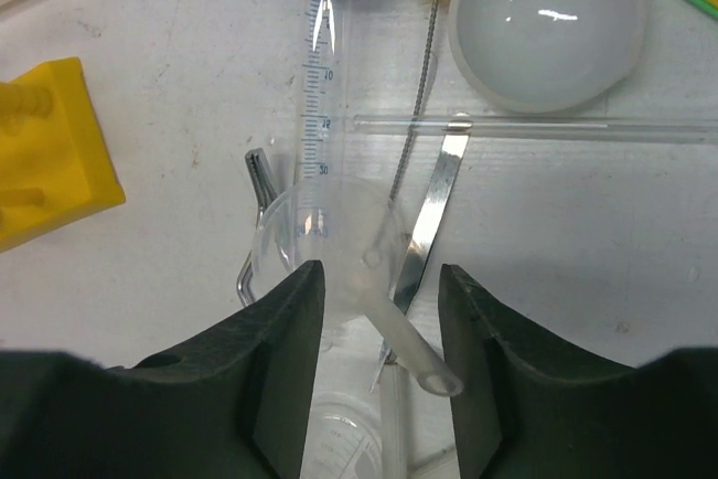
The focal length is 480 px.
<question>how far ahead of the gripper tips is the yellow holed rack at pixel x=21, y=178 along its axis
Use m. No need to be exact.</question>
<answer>~0.09 metres</answer>
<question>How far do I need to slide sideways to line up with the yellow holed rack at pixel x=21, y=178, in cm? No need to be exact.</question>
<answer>19 centimetres left</answer>
